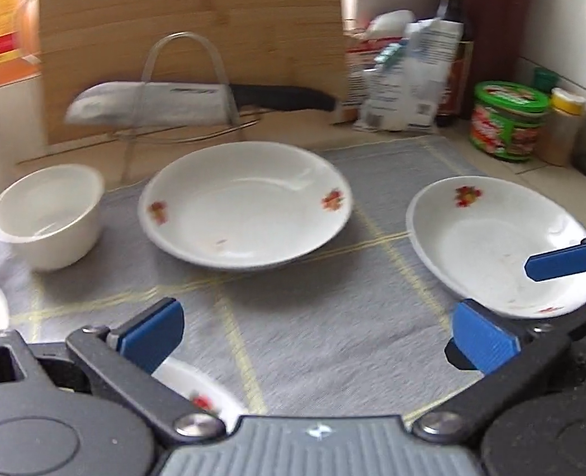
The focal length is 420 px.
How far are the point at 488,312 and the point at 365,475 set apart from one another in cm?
8.8

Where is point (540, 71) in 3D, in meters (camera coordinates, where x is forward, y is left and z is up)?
(0.465, -0.339, 0.224)

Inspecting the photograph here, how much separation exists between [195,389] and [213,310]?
84mm

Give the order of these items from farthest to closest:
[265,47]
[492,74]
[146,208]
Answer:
[492,74]
[265,47]
[146,208]

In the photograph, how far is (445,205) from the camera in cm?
37.2

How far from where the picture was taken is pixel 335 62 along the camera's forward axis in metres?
0.456

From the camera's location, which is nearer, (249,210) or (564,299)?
(564,299)

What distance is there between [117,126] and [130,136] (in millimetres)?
19

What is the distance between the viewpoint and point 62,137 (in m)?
0.381

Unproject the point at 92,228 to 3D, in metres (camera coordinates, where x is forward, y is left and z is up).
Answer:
(0.316, 0.166, 0.005)

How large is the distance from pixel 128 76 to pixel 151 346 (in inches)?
13.92

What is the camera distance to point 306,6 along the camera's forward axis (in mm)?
419

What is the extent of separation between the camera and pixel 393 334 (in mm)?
283

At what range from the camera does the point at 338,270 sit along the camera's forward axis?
33.2cm

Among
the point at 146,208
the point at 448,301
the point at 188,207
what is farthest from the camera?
the point at 188,207

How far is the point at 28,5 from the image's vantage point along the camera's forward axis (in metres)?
0.359

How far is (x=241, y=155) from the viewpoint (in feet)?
1.359

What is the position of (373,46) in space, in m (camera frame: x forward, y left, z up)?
(0.504, -0.105, 0.254)

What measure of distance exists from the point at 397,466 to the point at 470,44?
549mm

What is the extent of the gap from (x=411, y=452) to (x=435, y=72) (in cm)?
50.6

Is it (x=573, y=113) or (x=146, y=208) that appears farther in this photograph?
(x=573, y=113)

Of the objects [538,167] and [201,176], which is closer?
[201,176]

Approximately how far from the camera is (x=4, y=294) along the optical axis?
290mm
